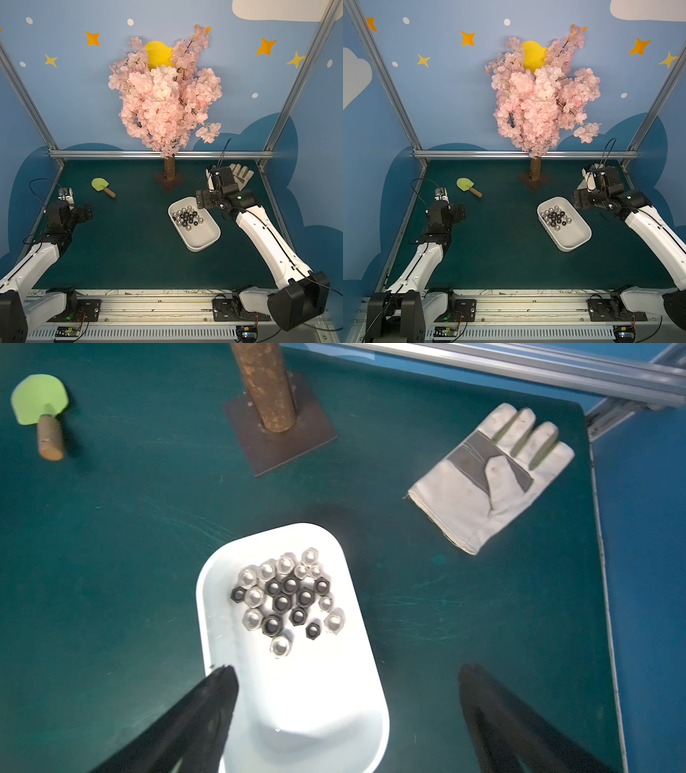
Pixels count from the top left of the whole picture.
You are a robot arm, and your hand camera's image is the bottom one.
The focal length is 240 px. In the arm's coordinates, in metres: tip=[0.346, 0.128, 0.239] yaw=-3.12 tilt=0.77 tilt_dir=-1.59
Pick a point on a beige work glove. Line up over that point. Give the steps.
Beige work glove: pixel (490, 480)
Where the gripper would land: (336, 652)
Offset right in the image ≈ 0.239 m
Offset up in the image ≈ 0.237 m
Image right, in the arm's axes = (cos(yaw), sin(yaw)) = (cos(-3.12), sin(-3.12)) = (-1.000, -0.022)
Image up, in the arm's axes = (-sin(yaw), cos(yaw)) = (0.022, -1.000)
Move = offset right · image right + offset up · image up = 0.239 · (-1.000, -0.022) + 0.237 · (0.022, -1.000) = (-0.234, -0.242) m
Goal = tip + move = (0.346, 0.128) + (-0.234, -0.242) = (0.112, -0.114) m
Length of the move = √((-0.234)² + (-0.242)²) = 0.337 m
Lined up before moving (within 0.02 m)? 0.337 ≥ 0.02, so no
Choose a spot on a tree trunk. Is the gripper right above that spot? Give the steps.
Tree trunk: pixel (267, 388)
Where the gripper would land: (336, 652)
Offset right in the image ≈ -0.093 m
Offset up in the image ≈ 0.299 m
Image right, in the arm's axes = (cos(yaw), sin(yaw)) = (cos(-3.12), sin(-3.12)) = (-1.000, -0.022)
Image up, in the arm's axes = (-sin(yaw), cos(yaw)) = (0.022, -1.000)
Move = offset right · image right + offset up · image up = -0.093 · (-1.000, -0.022) + 0.299 · (0.022, -1.000) = (0.100, -0.297) m
Goal = tip + move = (0.346, 0.128) + (0.100, -0.297) = (0.446, -0.169) m
Length of the move = √(0.100² + (-0.297)²) = 0.313 m
Lined up (within 0.02 m)? 0.313 ≥ 0.02, so no
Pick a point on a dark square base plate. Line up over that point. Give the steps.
Dark square base plate: pixel (282, 439)
Where the gripper would land: (336, 652)
Offset right in the image ≈ -0.091 m
Offset up in the image ≈ 0.297 m
Image right, in the arm's axes = (cos(yaw), sin(yaw)) = (cos(-3.12), sin(-3.12)) = (-1.000, -0.022)
Image up, in the arm's axes = (-sin(yaw), cos(yaw)) = (0.022, -1.000)
Move = offset right · image right + offset up · image up = -0.091 · (-1.000, -0.022) + 0.297 · (0.022, -1.000) = (0.098, -0.295) m
Goal = tip + move = (0.346, 0.128) + (0.098, -0.295) = (0.444, -0.167) m
Length of the move = √(0.098² + (-0.295)²) = 0.311 m
Lined up before moving (within 0.02 m)? 0.311 ≥ 0.02, so no
